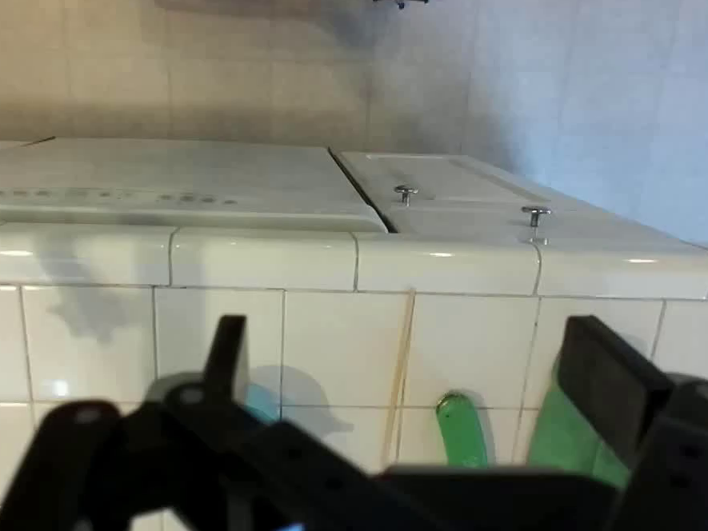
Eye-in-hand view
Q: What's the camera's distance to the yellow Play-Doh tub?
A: I can't find the yellow Play-Doh tub in this picture.
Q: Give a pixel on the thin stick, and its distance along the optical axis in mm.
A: column 400, row 374, 536 millimeters
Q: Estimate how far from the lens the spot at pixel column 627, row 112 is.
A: It's 1443 millimeters away.
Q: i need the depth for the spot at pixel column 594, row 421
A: Roughly 150 millimeters.
